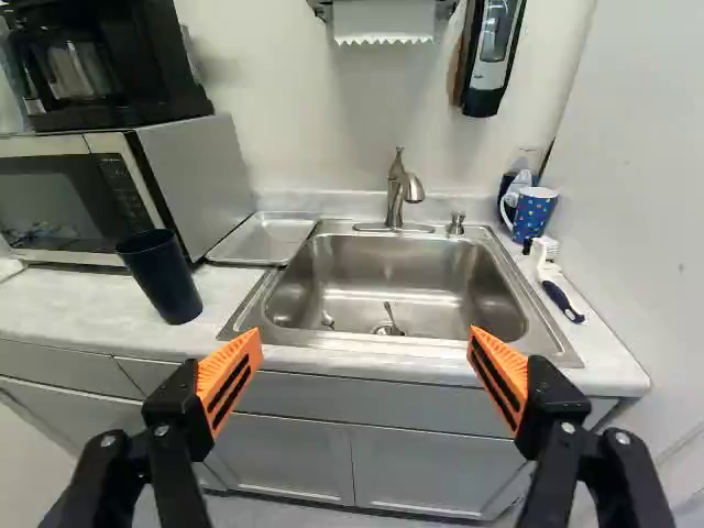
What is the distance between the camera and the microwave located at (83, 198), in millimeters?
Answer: I'd say 489 millimeters.
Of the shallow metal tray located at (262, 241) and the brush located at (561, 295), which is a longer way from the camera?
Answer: My answer is the shallow metal tray.
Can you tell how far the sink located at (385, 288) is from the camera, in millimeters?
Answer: 819 millimeters, roughly.
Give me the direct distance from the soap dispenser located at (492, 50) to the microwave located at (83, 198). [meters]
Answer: About 0.887 meters.
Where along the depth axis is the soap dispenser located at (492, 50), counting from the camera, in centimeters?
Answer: 53.8 centimeters.
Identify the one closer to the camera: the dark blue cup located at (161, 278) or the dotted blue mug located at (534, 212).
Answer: The dark blue cup, it seems.
